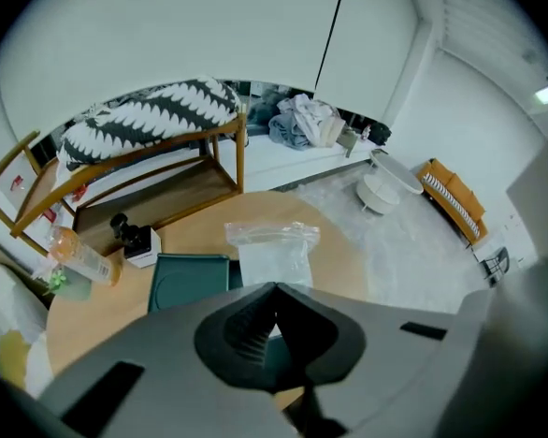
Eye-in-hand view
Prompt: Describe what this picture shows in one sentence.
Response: A wide-angle view from a gripper shows a round wooden table with a dark green tray, a clear plastic bag and a few other items on it, in a room with a wooden-framed seat and an orange sofa in the background.

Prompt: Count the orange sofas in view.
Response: There is one orange sofa.

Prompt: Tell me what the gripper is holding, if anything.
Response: The gripper doesn't appear to be holding anything.

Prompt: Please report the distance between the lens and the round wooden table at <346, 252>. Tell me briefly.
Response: About 39.1 cm.

